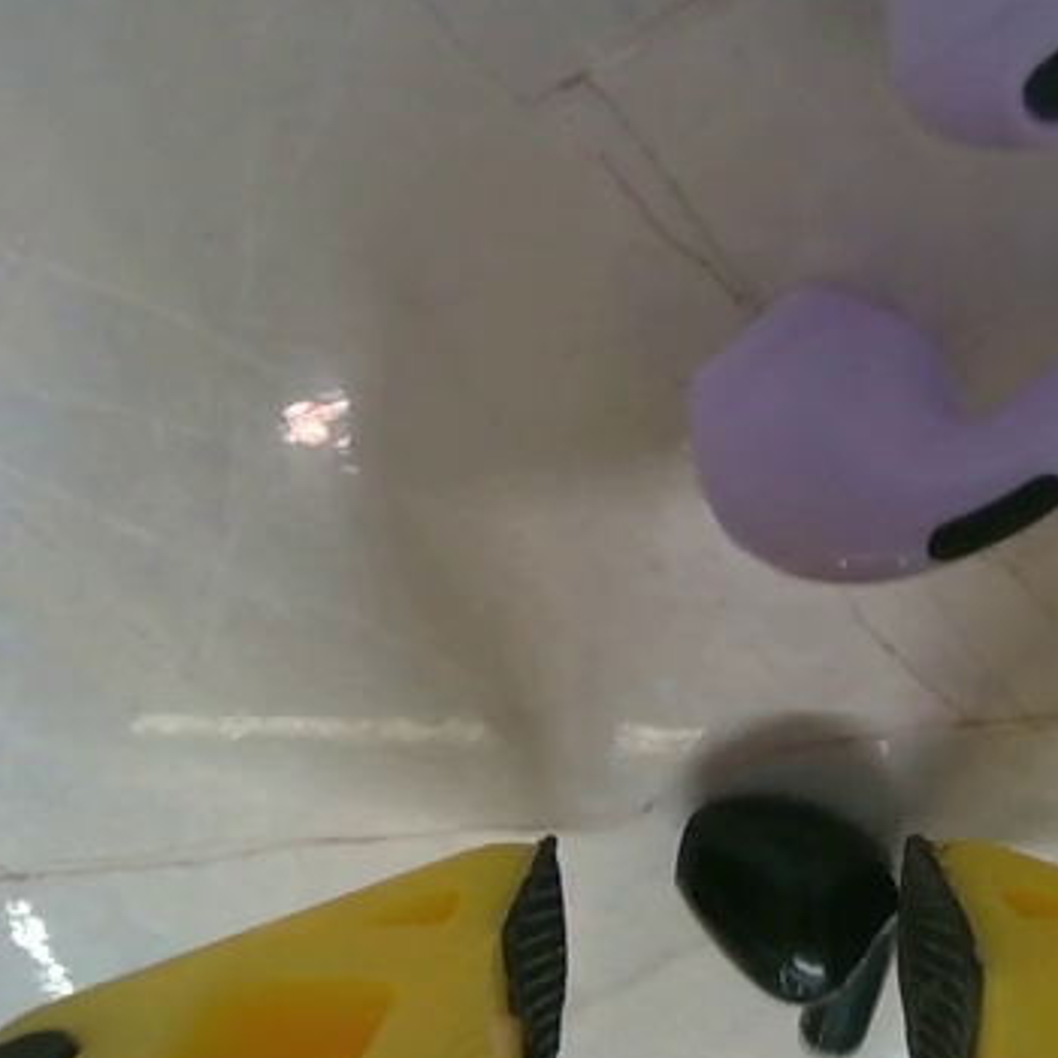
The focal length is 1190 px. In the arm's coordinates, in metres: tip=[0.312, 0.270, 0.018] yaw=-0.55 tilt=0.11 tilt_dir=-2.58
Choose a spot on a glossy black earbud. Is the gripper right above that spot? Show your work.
Glossy black earbud: at (784, 881)
Where the gripper would land: (730, 902)
Offset right in the image ~ 0.005 m
Offset up in the image ~ 0.004 m
Image right, in the arm's axes = (cos(yaw), sin(yaw)) = (cos(-0.55), sin(-0.55)) = (0.853, -0.523)
Image up, in the arm's axes = (-sin(yaw), cos(yaw)) = (0.523, 0.853)
Move = offset right * image right + offset up * image up = 0.005 * (0.853, -0.523) + 0.004 * (0.523, 0.853) = (0.006, 0.001) m
Target = tip + move = (0.312, 0.270) + (0.006, 0.001) = (0.318, 0.271) m
Distance to move = sqrt(0.006**2 + 0.001**2) = 0.006 m
Lined up (within 0.02 m)? 0.006 < 0.02, so yes
